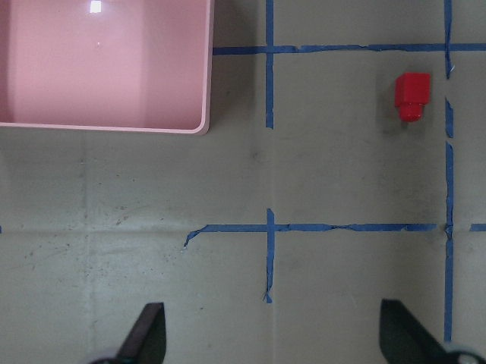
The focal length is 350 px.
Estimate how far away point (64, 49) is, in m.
0.477
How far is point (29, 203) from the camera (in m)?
0.486
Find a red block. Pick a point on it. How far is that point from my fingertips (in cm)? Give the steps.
Where the fingertips would meet: pixel (270, 308), depth ≈ 16.0 cm
Red block: pixel (412, 87), depth ≈ 43.7 cm
Forward = object depth − fingertip depth = 43.7 − 16.0 = 27.7 cm
Right of the fingertips ≈ 19.6 cm
Down from the fingertips ≈ -17.5 cm
Distance = √(forward² + right² + down²) = √(27.7² + 19.6² + (-17.5)²) = 38.2 cm
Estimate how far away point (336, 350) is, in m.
0.478
